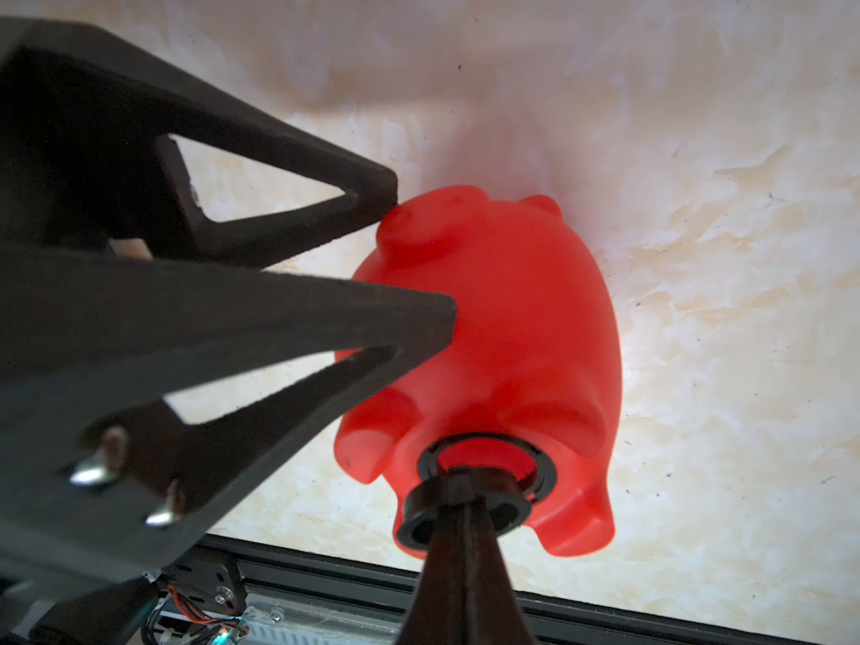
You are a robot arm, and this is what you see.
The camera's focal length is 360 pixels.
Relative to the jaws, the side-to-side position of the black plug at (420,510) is 0.011m to the left.
